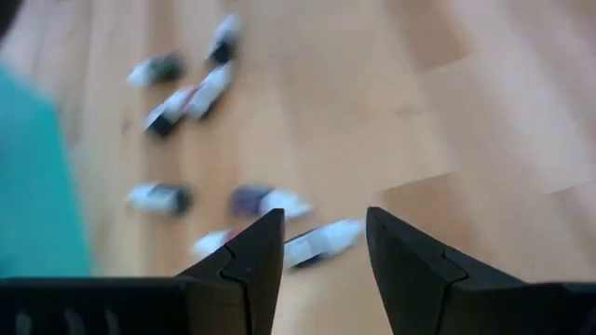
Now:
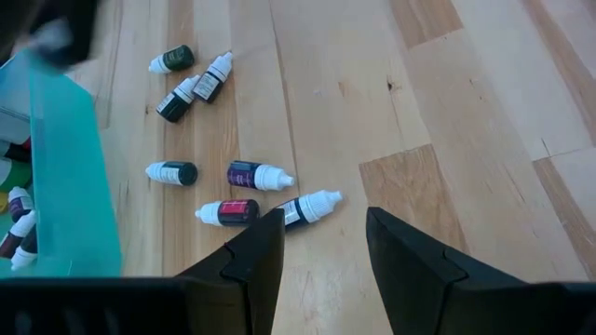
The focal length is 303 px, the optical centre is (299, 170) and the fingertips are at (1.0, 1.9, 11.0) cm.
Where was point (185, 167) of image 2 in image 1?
[179, 194]
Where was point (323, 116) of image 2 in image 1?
[335, 141]
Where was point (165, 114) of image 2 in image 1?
[151, 133]
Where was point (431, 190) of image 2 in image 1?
[456, 218]
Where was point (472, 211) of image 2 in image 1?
[499, 237]
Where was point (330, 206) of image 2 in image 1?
[350, 238]
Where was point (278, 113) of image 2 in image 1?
[284, 135]
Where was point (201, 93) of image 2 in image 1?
[196, 110]
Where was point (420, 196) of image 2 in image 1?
[445, 224]
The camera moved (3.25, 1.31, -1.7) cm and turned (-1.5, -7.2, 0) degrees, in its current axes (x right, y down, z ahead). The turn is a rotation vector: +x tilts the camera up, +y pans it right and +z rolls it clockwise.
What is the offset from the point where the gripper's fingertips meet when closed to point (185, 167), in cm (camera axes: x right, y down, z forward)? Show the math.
In image 1: (179, 194)
Lens distortion: small
With the camera's turn undone = (179, 194) rotated by (1.5, 7.2, 0) degrees = (221, 185)
Disparity in x = 221 - 185 = 36 px
Pixels from centre = 221 - 299 = -78 px
Depth = (focal length * move right - pixels from centre * move ahead) / disparity = (303 * 3.25 - (-78) * (-1.7)) / 36 = (984.75 - 132.6) / 36 = 852.15 / 36 = 23.7 cm
Right of the camera = (x - centre x) * depth / focal length = (185 - 299) * 23.7 / 303 = -8.9 cm
Down from the camera = (y - centre y) * depth / focal length = (167 - 170) * 23.7 / 303 = -0.2 cm
From the fingertips = (right, down, depth) - fingertips = (-8.9, -0.2, 23.7) - (1.0, 1.9, 11.0) = (-9.9, -2.1, 12.7) cm
Between the fingers? no
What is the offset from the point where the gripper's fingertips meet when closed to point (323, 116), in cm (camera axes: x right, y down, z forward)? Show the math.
In image 1: (335, 141)
Lens distortion: small
With the camera's turn undone = (335, 141) rotated by (1.5, 7.2, 0) degrees = (375, 132)
Disparity in x = 375 - 323 = 52 px
Pixels from centre = 375 - 299 = 76 px
Depth = (focal length * move right - pixels from centre * move ahead) / disparity = (303 * 3.25 - 76 * (-1.7)) / 52 = (984.75 - (-129.2)) / 52 = 1113.95 / 52 = 21.4 cm
Right of the camera = (x - centre x) * depth / focal length = (323 - 299) * 21.4 / 303 = 1.7 cm
Down from the camera = (y - centre y) * depth / focal length = (116 - 170) * 21.4 / 303 = -3.8 cm
From the fingertips = (right, down, depth) - fingertips = (1.7, -3.8, 21.4) - (1.0, 1.9, 11.0) = (0.7, -5.7, 10.4) cm
Between the fingers? no
